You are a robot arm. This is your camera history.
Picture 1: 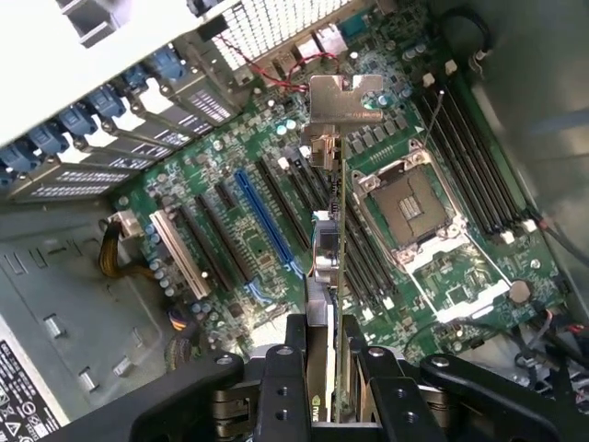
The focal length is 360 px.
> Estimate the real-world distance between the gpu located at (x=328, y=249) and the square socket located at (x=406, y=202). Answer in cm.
18.5
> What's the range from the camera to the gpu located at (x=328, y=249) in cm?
15.2
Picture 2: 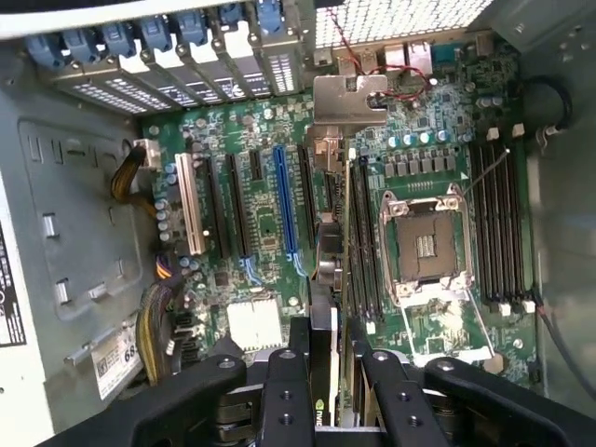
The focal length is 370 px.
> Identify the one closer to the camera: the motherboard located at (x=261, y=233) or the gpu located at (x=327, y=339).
gpu
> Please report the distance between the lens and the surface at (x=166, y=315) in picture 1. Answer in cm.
32.9
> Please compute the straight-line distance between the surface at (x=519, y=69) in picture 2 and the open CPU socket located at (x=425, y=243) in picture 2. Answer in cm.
16.3
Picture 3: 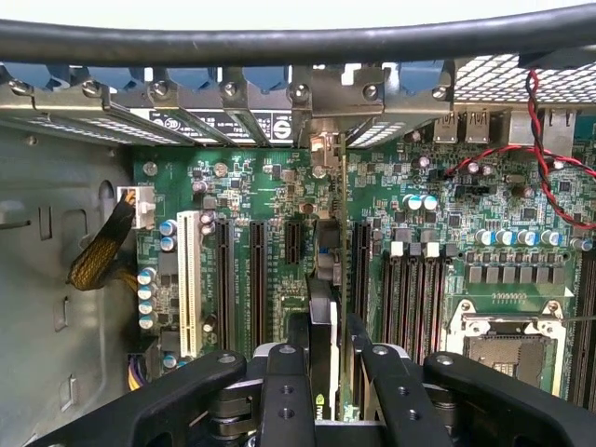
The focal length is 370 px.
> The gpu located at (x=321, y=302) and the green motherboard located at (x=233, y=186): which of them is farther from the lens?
green motherboard
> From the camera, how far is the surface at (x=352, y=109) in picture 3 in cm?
10.8
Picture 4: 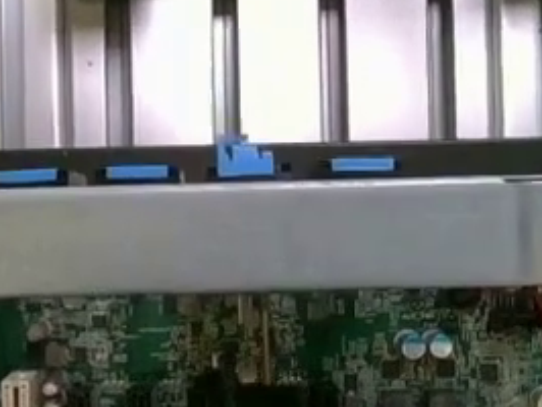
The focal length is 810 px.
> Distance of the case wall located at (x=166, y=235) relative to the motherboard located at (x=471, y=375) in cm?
18.8
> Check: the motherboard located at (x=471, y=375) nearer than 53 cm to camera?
Yes
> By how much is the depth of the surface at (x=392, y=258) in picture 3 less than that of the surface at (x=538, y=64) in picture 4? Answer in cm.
8.3
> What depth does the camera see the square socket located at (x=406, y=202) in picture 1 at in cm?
31.5
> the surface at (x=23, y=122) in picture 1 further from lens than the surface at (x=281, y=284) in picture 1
No
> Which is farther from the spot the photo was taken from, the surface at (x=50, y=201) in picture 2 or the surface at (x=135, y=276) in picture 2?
surface at (x=135, y=276) in picture 2
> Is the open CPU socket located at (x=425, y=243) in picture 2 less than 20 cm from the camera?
No
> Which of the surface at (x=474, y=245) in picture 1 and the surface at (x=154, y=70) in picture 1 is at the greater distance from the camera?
surface at (x=474, y=245) in picture 1
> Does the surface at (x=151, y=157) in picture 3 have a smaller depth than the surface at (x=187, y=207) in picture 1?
Yes
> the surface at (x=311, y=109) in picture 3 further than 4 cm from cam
Yes
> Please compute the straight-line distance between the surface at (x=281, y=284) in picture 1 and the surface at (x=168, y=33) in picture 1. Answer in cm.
22.1
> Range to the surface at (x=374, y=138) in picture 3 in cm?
15.7
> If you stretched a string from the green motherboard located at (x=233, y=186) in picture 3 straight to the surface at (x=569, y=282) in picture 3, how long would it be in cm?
21.7
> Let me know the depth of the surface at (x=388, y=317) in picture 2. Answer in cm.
32.5
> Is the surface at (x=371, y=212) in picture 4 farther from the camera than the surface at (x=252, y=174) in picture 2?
No
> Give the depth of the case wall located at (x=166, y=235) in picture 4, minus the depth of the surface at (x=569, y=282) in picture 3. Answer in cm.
-10.7
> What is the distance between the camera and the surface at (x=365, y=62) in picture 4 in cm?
29.7
